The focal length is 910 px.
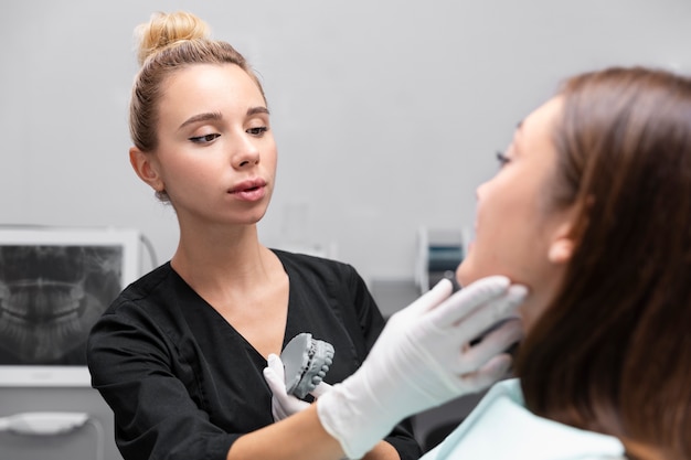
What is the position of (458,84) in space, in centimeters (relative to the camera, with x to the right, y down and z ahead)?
(38, -49, 304)

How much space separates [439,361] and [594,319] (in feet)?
0.59

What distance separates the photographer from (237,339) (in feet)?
4.66

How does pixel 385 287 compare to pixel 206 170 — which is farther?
pixel 385 287

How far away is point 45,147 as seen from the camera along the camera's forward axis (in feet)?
9.68

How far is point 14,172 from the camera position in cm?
296

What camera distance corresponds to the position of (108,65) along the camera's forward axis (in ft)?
9.62

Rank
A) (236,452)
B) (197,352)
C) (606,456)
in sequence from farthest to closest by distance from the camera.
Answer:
1. (197,352)
2. (236,452)
3. (606,456)

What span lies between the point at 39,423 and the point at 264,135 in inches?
61.2

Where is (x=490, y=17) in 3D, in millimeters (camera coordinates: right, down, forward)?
(485, -711, 3023)

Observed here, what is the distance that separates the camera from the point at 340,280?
61.4 inches

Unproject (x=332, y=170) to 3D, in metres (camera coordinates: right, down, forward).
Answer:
(-0.04, -0.20, 3.03)

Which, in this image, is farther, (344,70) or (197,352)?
(344,70)

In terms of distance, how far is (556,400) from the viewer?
974 millimetres

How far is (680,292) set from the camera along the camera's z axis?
91 centimetres

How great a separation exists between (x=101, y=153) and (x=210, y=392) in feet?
5.82

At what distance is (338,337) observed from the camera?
1.48 meters

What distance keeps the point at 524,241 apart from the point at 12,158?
2.35 metres

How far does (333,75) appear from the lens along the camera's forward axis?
3.00 m

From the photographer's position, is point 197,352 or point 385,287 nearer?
point 197,352

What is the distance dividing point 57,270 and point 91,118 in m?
0.56

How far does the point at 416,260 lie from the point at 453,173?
0.32 meters

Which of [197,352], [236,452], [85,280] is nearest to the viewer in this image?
[236,452]
